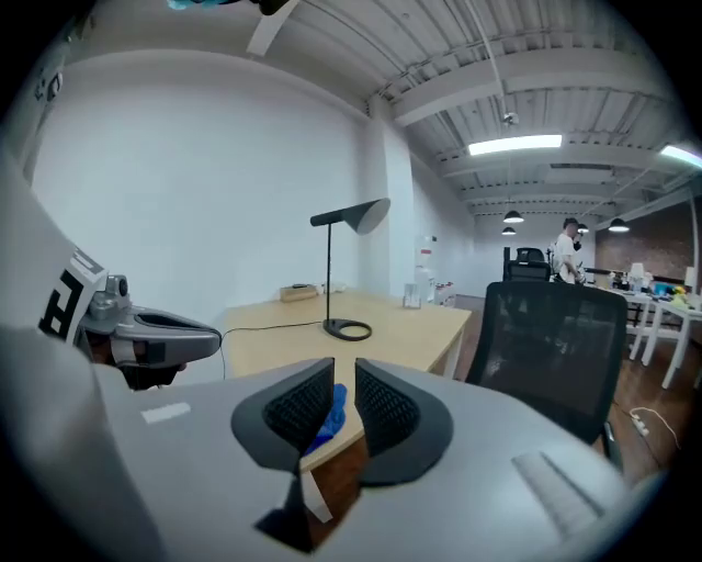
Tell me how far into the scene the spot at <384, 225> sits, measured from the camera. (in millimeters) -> The depth is 1496 mm.
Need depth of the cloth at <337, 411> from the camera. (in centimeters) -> Close to 25.3 cm.
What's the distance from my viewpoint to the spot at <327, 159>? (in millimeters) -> About 1253 mm from the camera.
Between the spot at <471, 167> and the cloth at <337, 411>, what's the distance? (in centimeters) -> It comes to 383.8 cm.
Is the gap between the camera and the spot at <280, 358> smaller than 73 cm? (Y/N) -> Y
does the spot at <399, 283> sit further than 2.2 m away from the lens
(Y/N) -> N
